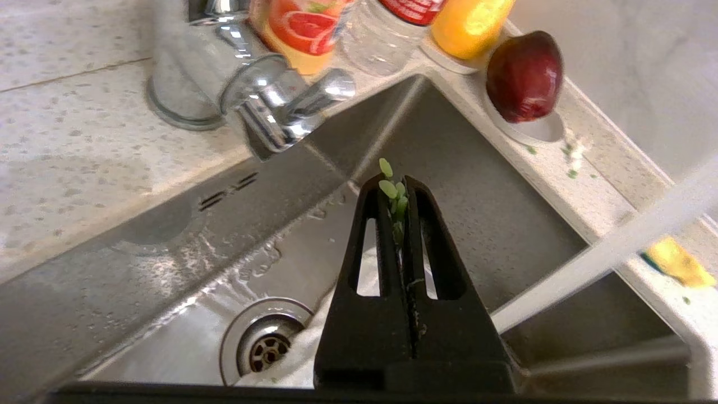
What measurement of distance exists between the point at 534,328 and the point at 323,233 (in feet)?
1.050

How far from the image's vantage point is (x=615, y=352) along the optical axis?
43.4cm

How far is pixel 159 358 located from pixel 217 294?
8.1cm

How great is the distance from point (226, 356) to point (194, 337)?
3.7 cm

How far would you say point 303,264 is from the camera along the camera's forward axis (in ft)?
1.519

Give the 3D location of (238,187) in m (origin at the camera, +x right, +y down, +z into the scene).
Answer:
(-0.098, -0.011, 0.292)

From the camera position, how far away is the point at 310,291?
1.468 feet

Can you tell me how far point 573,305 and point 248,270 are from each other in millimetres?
403

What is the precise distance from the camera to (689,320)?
1.221 ft

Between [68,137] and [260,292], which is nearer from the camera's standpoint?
[68,137]

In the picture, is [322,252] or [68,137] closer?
[68,137]

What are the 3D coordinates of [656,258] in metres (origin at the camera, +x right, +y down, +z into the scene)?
(0.327, 0.065, 0.395)

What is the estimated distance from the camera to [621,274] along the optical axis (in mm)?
395

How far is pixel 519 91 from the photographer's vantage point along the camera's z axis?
1.287 feet

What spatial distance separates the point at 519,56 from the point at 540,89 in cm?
4.2

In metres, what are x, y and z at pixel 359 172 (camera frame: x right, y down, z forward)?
(-0.001, -0.043, 0.547)

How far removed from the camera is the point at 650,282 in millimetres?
385

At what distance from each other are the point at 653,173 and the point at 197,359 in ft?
1.840

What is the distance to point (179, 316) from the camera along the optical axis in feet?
1.215

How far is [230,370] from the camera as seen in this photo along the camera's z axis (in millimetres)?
367
